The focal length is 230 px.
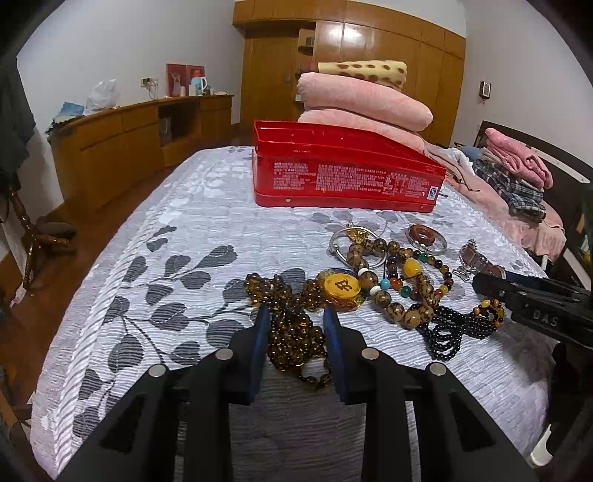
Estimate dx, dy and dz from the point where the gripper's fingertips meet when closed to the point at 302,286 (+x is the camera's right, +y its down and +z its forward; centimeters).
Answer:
(0.4, -1.3, 1.7)

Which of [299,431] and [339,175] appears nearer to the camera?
[299,431]

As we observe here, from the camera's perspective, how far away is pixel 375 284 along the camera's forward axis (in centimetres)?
13.8

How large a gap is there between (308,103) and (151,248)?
3.452ft

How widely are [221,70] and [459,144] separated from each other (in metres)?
3.389

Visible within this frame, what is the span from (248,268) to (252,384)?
0.101 meters

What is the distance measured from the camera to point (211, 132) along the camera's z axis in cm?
214.3

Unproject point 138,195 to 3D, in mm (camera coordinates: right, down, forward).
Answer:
(-1083, -392, 1254)

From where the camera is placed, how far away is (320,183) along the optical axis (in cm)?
22.6

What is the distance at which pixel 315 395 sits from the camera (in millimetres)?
92

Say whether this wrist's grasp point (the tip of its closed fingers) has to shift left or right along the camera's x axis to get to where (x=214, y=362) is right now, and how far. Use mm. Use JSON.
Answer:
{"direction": "left", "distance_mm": 28}

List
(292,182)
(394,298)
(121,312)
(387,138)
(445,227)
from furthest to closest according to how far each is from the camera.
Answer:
(387,138) > (445,227) > (292,182) > (394,298) > (121,312)

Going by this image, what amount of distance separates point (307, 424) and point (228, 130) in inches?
119.12

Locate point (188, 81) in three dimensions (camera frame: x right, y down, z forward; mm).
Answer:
(-1279, -2018, 1886)

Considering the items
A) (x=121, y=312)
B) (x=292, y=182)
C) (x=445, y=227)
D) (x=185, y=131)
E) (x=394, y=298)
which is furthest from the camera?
(x=185, y=131)

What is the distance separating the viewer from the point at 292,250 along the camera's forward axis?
17.9 centimetres

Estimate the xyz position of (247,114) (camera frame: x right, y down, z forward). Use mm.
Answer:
(-875, -2461, 3441)

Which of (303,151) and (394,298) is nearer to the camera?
(394,298)

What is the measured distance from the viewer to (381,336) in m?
0.121

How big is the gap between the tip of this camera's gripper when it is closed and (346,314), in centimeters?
3.1

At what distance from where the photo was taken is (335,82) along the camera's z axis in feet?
2.618

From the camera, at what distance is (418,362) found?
0.106m

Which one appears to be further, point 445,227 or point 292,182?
point 445,227

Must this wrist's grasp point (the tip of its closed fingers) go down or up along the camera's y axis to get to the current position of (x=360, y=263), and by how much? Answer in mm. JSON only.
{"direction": "up", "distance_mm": 28}

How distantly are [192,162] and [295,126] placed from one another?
19.8 cm

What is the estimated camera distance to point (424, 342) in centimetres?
11.7

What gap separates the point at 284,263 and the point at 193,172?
0.788 feet
